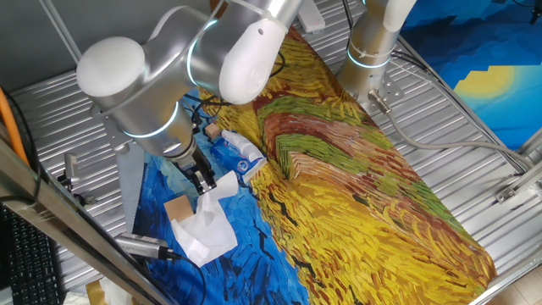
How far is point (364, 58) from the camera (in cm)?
108.3
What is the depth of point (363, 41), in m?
1.04
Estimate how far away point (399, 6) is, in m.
0.90
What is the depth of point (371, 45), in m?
1.03
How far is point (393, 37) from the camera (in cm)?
101.9
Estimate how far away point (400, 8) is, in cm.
91.3
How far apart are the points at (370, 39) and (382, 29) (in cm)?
4.6
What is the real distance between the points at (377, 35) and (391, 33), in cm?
3.6
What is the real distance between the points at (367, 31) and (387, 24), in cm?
6.2
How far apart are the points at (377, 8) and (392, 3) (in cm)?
4.6
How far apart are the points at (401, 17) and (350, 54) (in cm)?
19.6
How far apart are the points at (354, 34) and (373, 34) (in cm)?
7.0
